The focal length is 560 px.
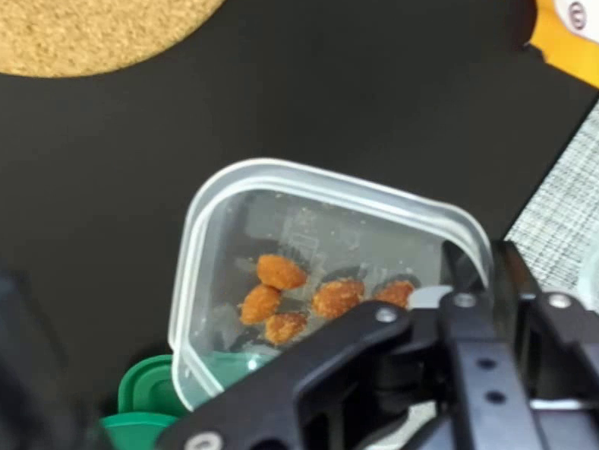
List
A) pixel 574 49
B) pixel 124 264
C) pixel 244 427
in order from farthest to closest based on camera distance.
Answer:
pixel 124 264 > pixel 574 49 > pixel 244 427

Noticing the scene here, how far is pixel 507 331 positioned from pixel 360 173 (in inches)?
5.67

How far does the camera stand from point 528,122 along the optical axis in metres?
0.258

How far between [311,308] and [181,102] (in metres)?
0.112

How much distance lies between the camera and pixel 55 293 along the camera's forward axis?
28.7 cm

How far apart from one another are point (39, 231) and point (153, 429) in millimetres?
115

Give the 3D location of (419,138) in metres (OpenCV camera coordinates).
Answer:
(0.057, -0.041, 0.261)

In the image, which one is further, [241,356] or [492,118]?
[492,118]

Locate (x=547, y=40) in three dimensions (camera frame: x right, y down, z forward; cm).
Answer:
(11.0, -8.2, 23.4)

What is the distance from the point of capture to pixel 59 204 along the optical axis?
26.9 cm

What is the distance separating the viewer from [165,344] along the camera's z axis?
0.992ft

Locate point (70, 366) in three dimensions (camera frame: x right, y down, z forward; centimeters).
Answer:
(-11.5, 7.2, 30.5)

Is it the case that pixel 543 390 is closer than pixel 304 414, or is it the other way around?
pixel 304 414

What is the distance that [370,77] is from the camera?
0.249m

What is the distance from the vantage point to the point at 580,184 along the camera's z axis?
27.0 centimetres

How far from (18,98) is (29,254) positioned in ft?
0.239

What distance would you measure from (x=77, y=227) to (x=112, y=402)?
10.2cm

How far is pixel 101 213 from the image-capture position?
271 mm

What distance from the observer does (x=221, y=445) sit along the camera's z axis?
87 millimetres

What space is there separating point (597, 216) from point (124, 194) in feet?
0.776

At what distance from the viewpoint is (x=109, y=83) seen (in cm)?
24.7

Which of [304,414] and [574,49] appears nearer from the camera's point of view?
[304,414]

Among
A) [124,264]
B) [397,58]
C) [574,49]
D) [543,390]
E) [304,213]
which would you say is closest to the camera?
[543,390]
